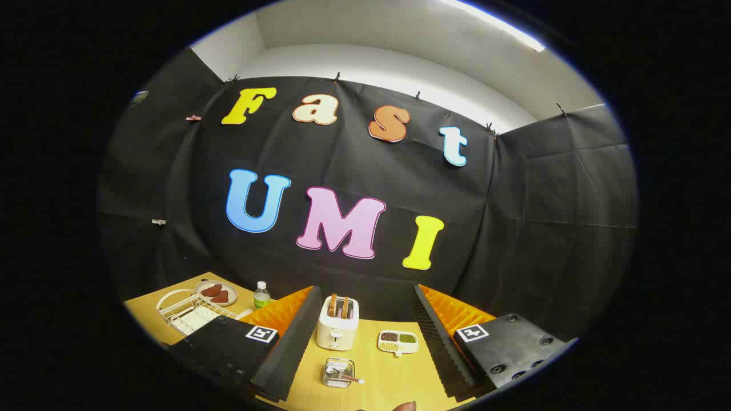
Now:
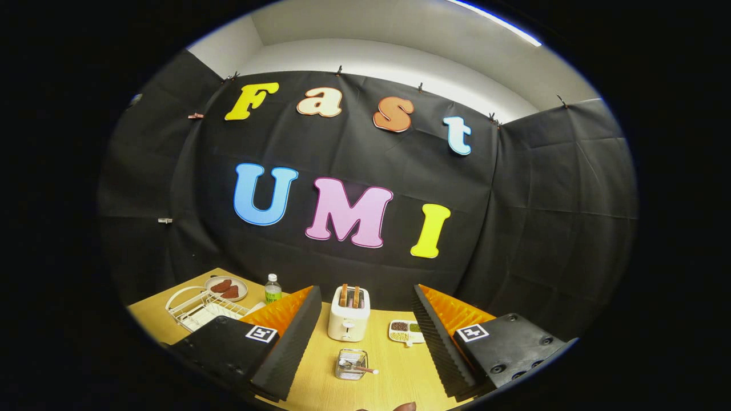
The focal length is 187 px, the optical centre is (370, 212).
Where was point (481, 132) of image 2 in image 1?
[477, 143]
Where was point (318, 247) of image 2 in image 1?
[309, 257]
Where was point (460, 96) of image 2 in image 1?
[457, 105]
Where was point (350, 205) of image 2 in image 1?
[342, 216]
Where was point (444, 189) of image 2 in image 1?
[438, 201]
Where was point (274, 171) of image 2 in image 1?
[267, 178]
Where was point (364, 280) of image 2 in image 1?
[354, 290]
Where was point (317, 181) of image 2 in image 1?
[310, 190]
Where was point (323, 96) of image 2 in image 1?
[319, 103]
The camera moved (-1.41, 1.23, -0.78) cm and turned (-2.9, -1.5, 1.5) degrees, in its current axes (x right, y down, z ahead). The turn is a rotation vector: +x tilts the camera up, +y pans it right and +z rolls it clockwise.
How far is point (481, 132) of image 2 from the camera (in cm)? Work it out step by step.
Match in image 1: (477, 143)
Lens distortion: too large to triangulate
Depth ≈ 89.2 cm
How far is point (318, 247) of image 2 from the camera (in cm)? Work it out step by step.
Match in image 1: (309, 257)
Lens distortion: too large to triangulate
Depth ≈ 79.2 cm
